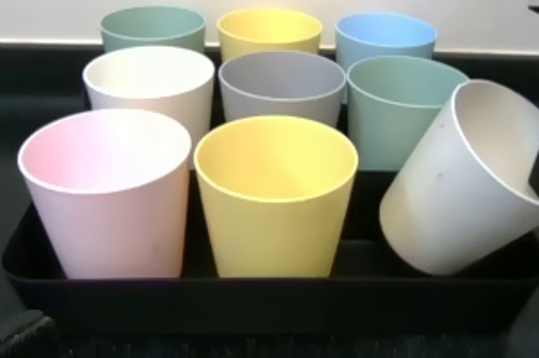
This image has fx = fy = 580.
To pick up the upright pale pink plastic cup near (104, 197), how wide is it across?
approx. 6.6 centimetres
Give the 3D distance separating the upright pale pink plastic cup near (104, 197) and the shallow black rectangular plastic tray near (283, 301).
approx. 9.4 centimetres
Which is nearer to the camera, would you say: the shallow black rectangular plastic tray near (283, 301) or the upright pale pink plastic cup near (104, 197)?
the upright pale pink plastic cup
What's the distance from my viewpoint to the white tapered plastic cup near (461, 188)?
approx. 24.6 centimetres
